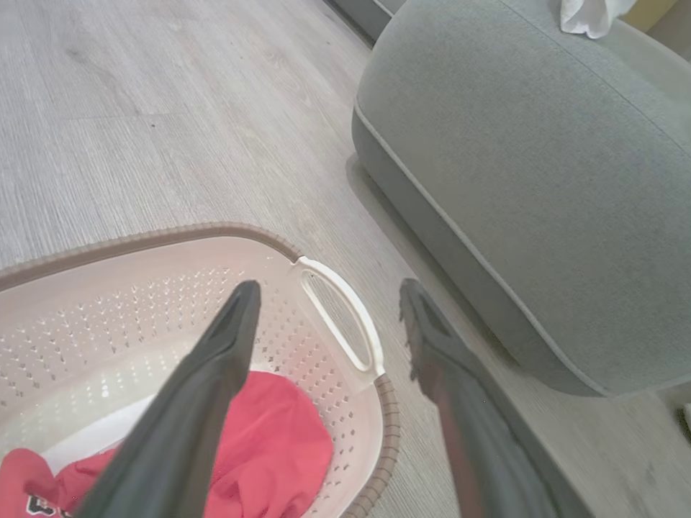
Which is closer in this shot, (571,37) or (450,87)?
(571,37)

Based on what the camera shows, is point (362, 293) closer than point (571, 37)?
No

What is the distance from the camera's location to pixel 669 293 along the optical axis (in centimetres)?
34.2

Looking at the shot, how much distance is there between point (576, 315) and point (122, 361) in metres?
0.488

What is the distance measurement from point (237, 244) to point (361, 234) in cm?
29.8

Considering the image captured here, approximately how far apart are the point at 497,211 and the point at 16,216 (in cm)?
56.3

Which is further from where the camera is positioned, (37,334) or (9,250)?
(9,250)

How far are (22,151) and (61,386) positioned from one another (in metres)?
0.322

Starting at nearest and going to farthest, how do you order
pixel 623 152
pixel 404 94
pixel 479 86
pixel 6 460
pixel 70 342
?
pixel 6 460 < pixel 70 342 < pixel 623 152 < pixel 479 86 < pixel 404 94

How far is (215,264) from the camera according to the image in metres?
0.325

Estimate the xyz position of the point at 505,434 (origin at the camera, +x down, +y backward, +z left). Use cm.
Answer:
(3.1, -6.2, -2.8)

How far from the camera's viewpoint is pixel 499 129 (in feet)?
1.346

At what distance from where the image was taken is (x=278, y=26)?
0.901m

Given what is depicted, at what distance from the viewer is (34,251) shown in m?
0.366

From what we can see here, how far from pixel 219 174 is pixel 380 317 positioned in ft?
1.063

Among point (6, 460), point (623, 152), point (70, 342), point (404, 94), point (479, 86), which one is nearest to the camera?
point (6, 460)

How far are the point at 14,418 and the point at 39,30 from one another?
0.635 meters

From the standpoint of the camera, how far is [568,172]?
37.3cm

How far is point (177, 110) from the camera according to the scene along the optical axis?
1.886 ft

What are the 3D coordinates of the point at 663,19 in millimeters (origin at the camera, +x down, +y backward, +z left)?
(-888, -1220, -1177)

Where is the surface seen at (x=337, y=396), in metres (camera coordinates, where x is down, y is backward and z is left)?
(0.118, -0.308, 0.007)

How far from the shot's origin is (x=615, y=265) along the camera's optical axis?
14.43 inches

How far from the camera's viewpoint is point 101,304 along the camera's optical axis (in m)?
0.280
